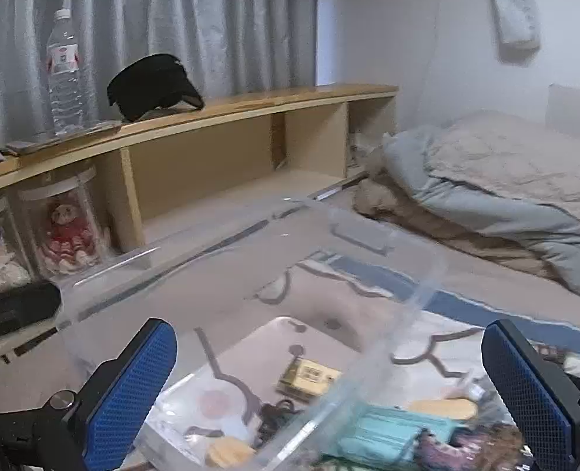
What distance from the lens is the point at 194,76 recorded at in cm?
95.7

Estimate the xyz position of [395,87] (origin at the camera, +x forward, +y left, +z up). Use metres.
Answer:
(1.223, -0.380, 0.546)

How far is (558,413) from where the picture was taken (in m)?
0.060

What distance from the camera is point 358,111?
1.356m

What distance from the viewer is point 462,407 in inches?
15.30

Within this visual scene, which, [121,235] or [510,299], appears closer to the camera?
[510,299]

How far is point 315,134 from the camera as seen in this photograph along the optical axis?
114.1 cm

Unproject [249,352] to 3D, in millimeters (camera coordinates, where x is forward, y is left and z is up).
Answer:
(528, 63, -175)

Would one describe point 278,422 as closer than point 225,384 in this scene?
Yes

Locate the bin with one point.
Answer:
[422, 290]

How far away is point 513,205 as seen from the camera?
0.684 metres

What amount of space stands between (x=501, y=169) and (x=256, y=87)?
0.807 meters

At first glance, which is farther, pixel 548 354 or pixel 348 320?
pixel 348 320

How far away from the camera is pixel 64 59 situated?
483 mm

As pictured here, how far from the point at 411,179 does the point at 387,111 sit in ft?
1.917

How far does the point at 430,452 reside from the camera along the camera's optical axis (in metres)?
0.298

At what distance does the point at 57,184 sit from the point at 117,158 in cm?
12.3

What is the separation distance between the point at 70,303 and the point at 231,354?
0.894ft
